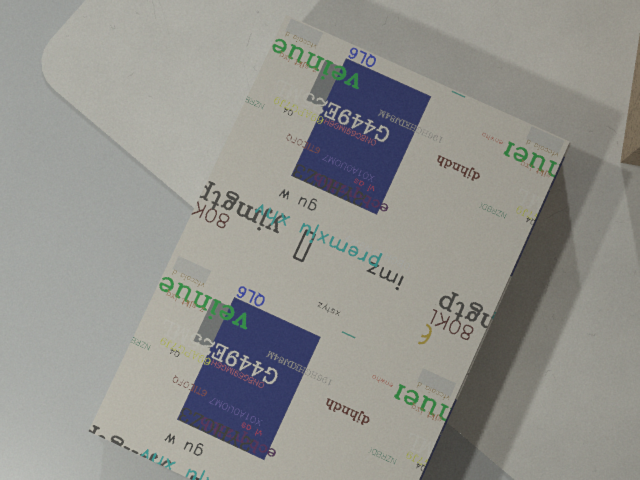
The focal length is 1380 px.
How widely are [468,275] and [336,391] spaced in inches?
2.98

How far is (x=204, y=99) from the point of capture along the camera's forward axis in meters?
0.635

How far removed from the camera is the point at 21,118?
25.01 inches

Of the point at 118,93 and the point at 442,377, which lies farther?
the point at 118,93

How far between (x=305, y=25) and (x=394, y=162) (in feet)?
0.238

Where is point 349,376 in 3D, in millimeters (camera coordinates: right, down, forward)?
(13, 58, 592)

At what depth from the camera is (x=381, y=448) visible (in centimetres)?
58.8

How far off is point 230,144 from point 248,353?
0.091m

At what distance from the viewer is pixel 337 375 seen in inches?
23.31

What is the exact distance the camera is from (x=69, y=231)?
629 mm

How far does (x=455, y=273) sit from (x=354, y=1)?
0.139 meters

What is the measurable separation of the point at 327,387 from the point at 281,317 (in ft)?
0.118

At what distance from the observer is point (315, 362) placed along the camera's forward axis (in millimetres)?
593

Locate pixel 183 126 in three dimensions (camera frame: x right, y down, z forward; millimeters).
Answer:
(-62, -52, 633)

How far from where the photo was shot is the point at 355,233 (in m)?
0.599

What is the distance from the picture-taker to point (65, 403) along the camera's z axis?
620 millimetres

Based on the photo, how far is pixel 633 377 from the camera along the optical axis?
619 mm

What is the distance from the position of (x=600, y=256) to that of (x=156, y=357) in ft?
0.669

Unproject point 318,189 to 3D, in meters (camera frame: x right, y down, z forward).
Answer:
(-0.001, -0.022, 0.601)
